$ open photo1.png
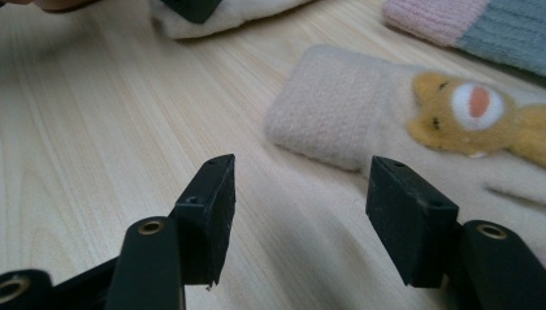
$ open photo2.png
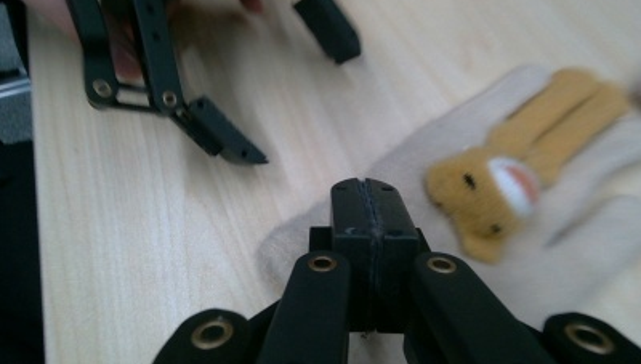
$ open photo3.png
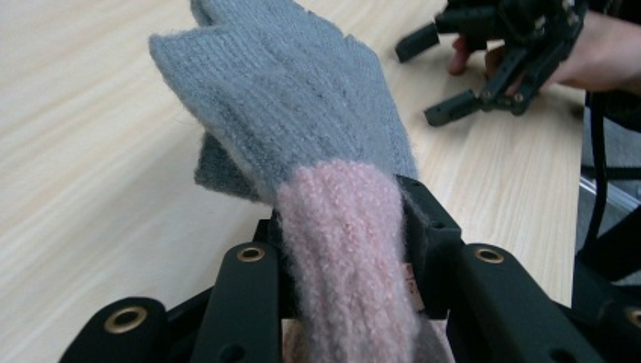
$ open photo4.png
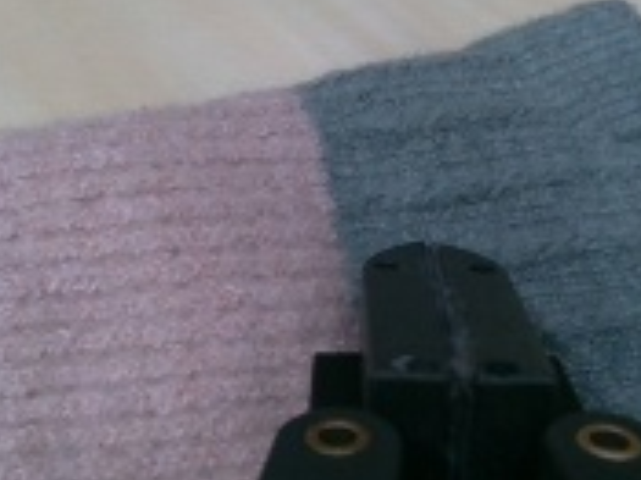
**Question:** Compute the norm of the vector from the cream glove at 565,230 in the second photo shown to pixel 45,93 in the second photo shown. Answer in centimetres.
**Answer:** 28.0 cm

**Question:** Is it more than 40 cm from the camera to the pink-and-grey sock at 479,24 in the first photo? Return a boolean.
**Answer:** False

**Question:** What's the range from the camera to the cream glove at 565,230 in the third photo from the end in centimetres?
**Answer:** 15.8 cm

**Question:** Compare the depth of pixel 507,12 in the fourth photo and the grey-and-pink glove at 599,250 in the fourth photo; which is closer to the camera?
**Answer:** The grey-and-pink glove at 599,250 in the fourth photo

